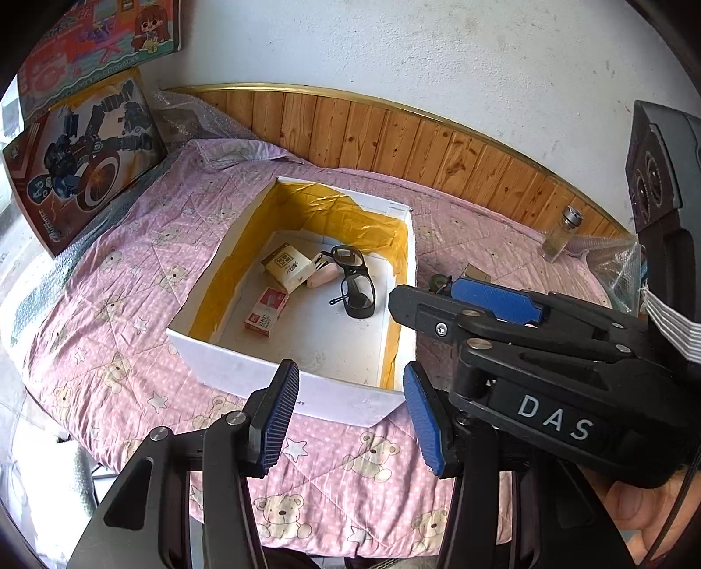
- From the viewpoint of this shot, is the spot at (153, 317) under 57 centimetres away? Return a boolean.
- true
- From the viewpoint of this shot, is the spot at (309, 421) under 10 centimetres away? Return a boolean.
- false
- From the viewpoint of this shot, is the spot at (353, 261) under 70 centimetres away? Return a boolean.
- true
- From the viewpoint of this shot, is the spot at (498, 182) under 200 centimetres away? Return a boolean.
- true
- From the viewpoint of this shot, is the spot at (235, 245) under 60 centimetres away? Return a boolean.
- true
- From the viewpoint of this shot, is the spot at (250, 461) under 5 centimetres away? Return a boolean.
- false
